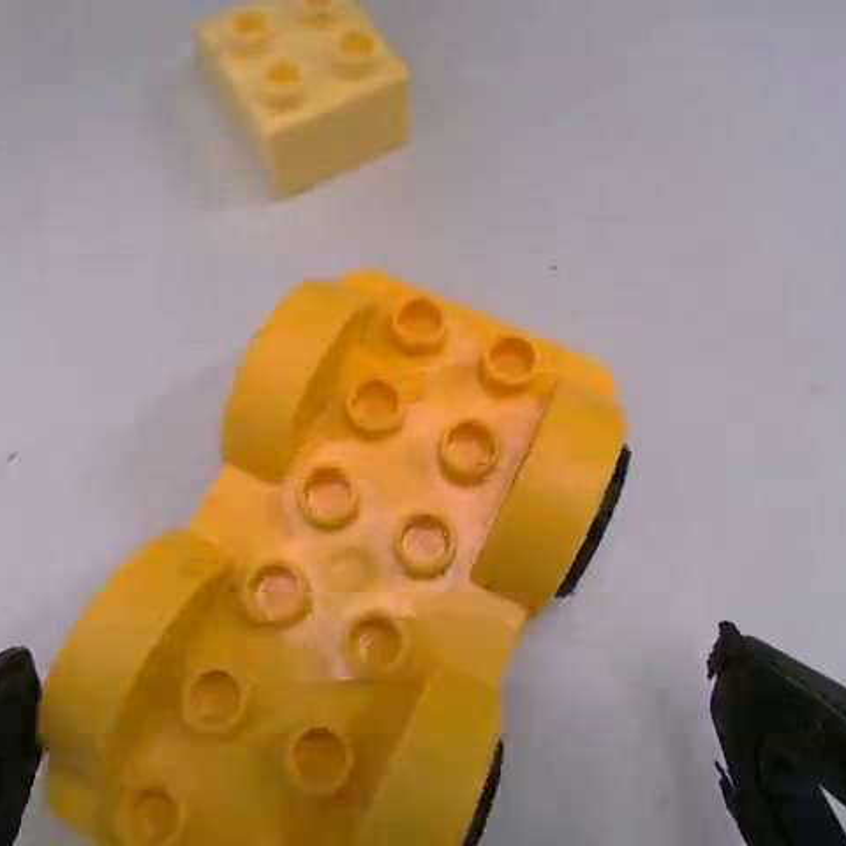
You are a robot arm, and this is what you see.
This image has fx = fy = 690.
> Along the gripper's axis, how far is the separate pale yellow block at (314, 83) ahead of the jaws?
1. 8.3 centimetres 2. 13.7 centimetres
1
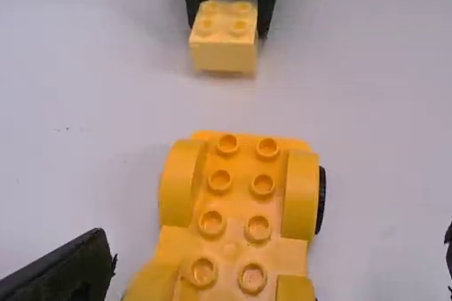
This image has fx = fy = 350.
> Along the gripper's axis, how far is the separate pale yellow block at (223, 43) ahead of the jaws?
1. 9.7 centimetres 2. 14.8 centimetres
1
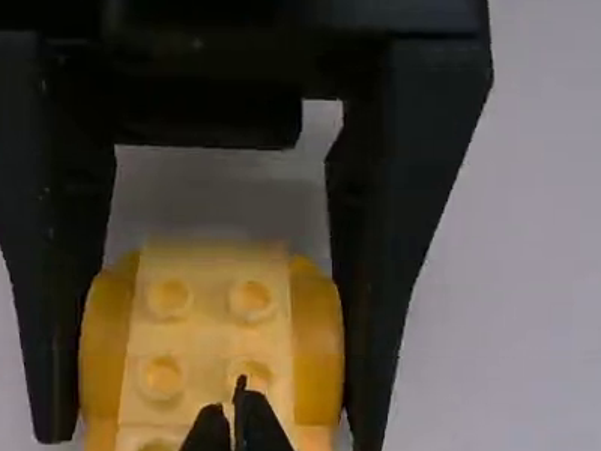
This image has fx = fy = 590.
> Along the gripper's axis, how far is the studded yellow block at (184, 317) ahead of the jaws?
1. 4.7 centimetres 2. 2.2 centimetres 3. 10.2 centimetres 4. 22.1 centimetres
2
